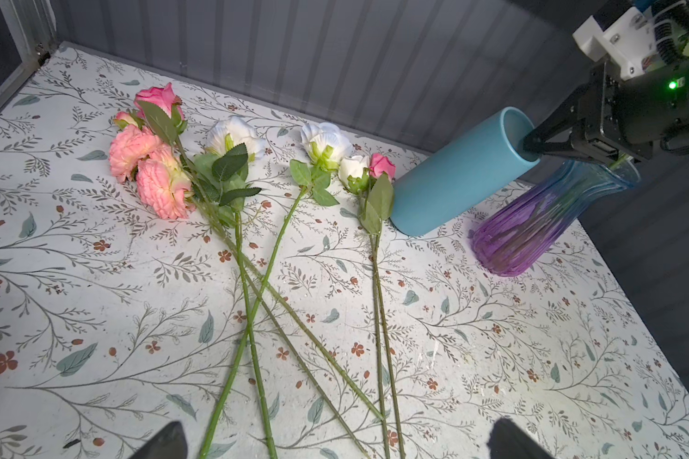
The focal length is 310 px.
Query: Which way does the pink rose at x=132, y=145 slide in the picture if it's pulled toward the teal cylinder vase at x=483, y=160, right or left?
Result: right
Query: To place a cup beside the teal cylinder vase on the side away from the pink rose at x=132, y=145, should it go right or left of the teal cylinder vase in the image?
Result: right
